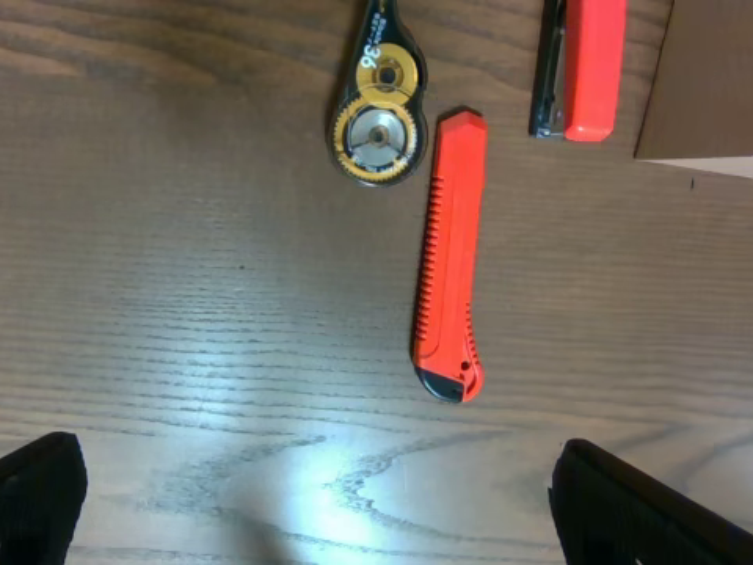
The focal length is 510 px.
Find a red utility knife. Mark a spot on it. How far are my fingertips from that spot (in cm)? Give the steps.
Where the fingertips would meet: pixel (310, 464), depth ≈ 9.5 cm
Red utility knife: pixel (446, 360), depth ≈ 26.5 cm
Forward = object depth − fingertip depth = 26.5 − 9.5 = 17.0 cm
Right of the fingertips ≈ 6.9 cm
Down from the fingertips ≈ 0.6 cm
Total distance = √(forward² + right² + down²) = √(17.0² + 6.9² + 0.6²) = 18.4 cm
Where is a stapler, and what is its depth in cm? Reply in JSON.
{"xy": [579, 68], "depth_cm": 21.7}
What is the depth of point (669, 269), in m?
0.286
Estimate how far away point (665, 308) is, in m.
0.291
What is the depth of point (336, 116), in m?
0.241
